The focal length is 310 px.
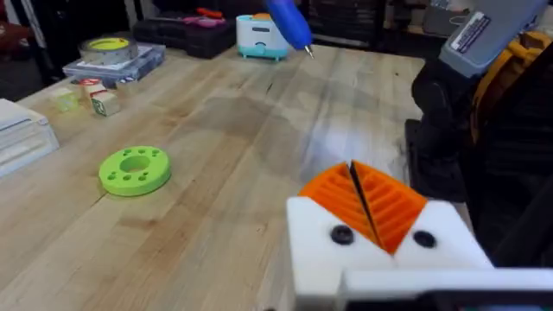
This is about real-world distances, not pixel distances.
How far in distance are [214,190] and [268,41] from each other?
49.0 centimetres

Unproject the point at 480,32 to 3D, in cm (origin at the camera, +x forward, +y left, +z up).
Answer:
(34.6, -22.8, 13.9)

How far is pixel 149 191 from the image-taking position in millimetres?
399

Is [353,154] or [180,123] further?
[180,123]

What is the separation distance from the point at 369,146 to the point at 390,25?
1.577m

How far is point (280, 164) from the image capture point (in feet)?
1.515

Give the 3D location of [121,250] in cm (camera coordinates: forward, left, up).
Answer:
(33.3, 16.2, -9.7)

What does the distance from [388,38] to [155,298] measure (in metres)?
1.841

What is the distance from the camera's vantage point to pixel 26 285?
0.976 ft

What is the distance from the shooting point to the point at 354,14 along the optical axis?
1.692 m

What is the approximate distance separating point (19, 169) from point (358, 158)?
48.0cm

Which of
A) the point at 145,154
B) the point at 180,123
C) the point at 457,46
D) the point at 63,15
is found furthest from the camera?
the point at 63,15

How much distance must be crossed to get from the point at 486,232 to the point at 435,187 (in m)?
1.147

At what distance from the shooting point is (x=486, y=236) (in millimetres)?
1294

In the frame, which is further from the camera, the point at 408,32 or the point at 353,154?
the point at 408,32

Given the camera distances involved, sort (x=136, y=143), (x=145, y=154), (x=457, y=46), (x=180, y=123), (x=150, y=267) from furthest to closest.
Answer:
1. (x=180, y=123)
2. (x=136, y=143)
3. (x=145, y=154)
4. (x=457, y=46)
5. (x=150, y=267)

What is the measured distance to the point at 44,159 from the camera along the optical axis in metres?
0.450

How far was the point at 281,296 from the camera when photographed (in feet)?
0.985

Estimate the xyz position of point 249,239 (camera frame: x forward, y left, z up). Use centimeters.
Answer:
(35.1, 2.8, -9.1)

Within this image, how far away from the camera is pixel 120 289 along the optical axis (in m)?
0.297

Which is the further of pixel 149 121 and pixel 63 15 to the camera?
pixel 63 15

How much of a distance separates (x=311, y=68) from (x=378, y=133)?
304 mm

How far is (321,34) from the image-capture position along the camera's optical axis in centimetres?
180.4
